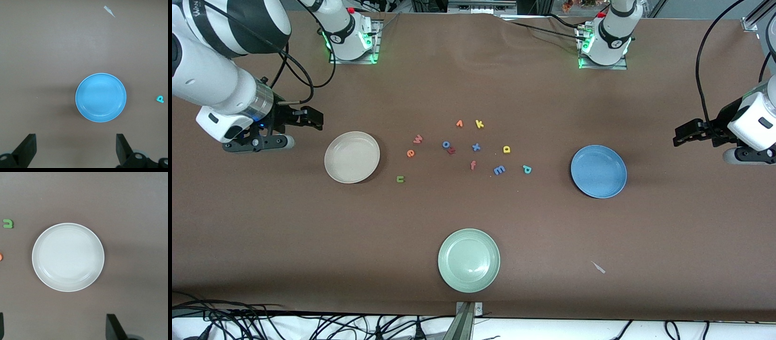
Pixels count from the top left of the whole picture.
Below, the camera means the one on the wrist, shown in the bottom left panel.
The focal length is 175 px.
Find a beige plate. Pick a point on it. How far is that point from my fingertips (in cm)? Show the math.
Where the fingertips would meet: at (56, 317), depth: about 16.4 cm
Beige plate: at (68, 257), depth: about 49.7 cm
Ahead = object depth - fingertip depth = 49.7 - 16.4 = 33.3 cm
Right of the fingertips: about 1.2 cm
Down from the fingertips: about -5.0 cm
Distance = sqrt(ahead^2 + right^2 + down^2) = sqrt(33.3^2 + 1.2^2 + (-5.0)^2) = 33.7 cm
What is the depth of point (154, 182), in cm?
44.2
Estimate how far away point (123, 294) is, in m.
0.53
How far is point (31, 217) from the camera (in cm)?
47.2
